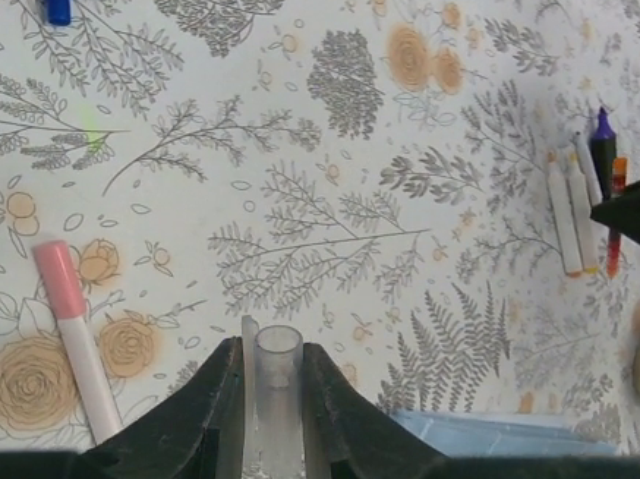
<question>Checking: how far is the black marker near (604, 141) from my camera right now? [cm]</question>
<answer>The depth is 50.7 centimeters.</answer>
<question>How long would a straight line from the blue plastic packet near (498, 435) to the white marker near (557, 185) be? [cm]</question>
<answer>Close to 21.3 centimeters.</answer>
